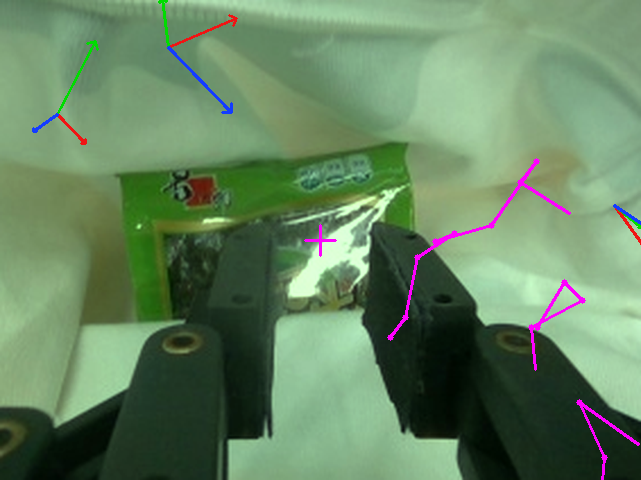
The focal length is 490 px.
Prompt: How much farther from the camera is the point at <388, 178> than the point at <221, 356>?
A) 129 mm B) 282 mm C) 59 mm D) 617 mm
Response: A

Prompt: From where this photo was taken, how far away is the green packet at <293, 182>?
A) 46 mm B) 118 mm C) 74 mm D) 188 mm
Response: D

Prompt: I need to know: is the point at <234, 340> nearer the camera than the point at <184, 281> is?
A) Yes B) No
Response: A

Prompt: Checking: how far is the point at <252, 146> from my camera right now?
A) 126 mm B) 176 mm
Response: B

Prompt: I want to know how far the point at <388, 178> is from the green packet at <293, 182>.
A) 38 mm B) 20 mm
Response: A

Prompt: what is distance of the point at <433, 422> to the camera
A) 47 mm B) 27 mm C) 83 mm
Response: C

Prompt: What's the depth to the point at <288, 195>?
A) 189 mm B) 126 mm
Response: A

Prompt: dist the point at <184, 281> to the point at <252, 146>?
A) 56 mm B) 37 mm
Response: A

